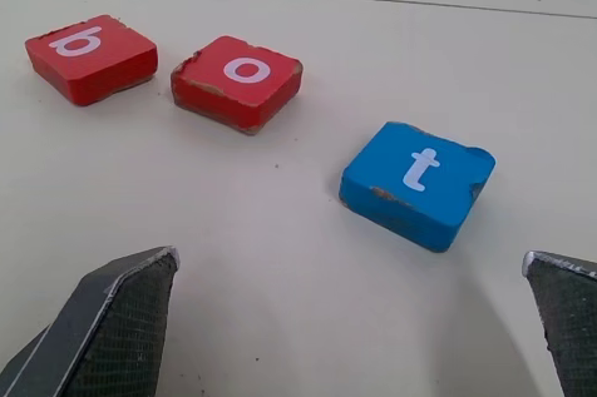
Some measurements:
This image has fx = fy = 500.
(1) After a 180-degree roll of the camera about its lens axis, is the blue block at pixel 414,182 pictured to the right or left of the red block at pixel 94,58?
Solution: left
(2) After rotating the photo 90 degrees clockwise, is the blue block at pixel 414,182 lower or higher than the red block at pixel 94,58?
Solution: lower
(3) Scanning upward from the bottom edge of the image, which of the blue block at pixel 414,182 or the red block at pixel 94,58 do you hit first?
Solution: the blue block
